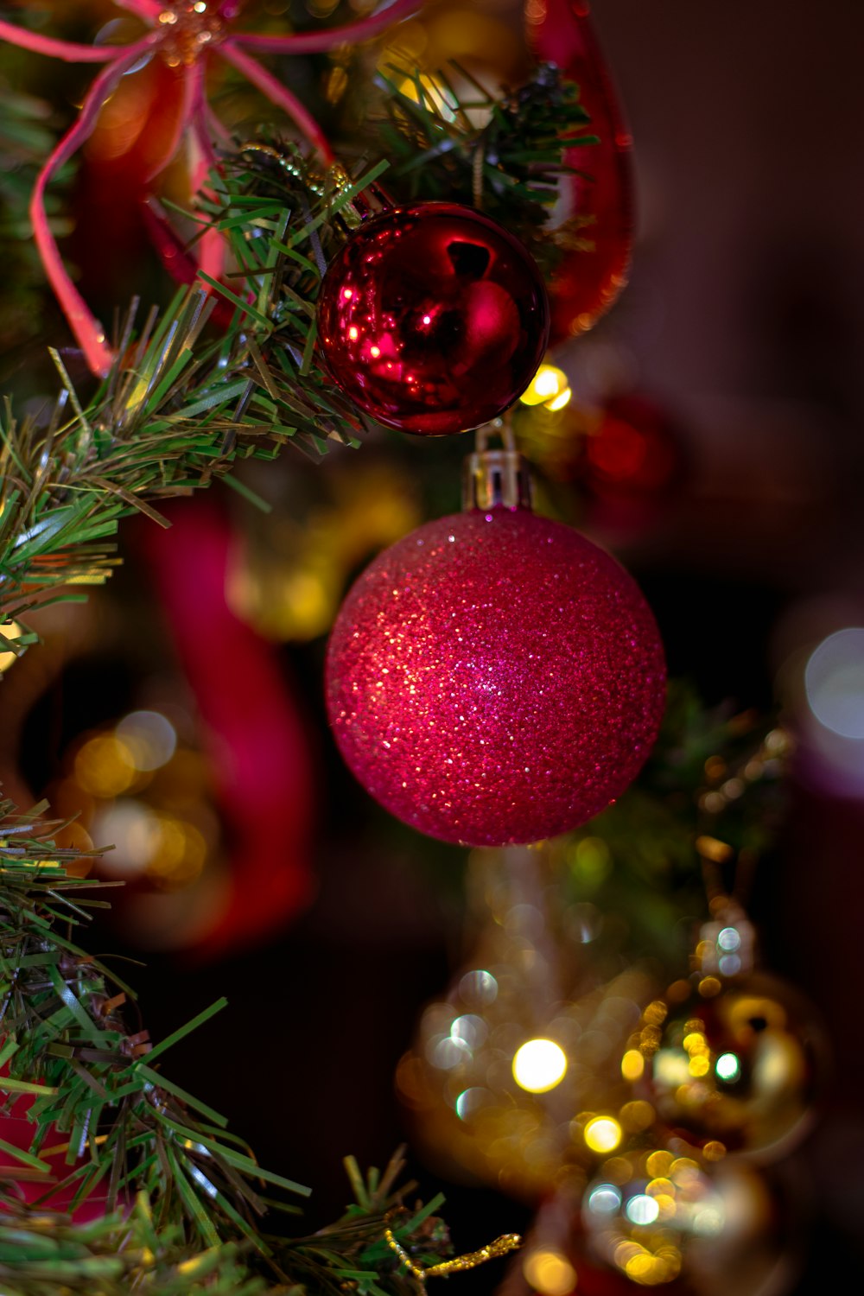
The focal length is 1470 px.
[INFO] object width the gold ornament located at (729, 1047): 4.0 cm.
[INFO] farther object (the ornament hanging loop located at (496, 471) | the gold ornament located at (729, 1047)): The gold ornament.
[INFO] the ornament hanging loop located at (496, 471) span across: 1.2 cm.
